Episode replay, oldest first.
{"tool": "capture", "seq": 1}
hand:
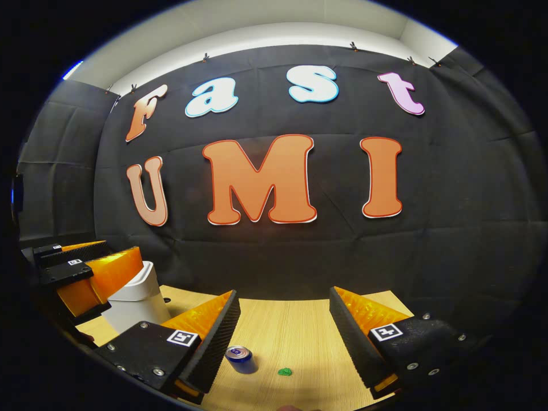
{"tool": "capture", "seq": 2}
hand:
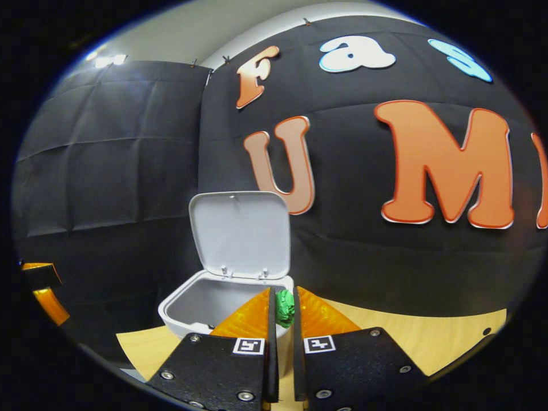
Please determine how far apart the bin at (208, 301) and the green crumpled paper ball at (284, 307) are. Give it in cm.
Roughly 32.0 cm
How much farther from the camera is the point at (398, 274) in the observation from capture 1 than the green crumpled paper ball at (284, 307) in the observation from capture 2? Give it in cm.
44.3 cm
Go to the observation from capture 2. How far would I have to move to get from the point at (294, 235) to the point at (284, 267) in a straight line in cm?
Roughly 25.0 cm
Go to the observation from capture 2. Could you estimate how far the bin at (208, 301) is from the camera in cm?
Roughly 33.8 cm
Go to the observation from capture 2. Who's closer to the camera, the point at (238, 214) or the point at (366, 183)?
The point at (238, 214)
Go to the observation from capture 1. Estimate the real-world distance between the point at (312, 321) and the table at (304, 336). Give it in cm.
Roughly 8.3 cm
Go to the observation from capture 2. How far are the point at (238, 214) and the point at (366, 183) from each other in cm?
Roughly 29.9 cm
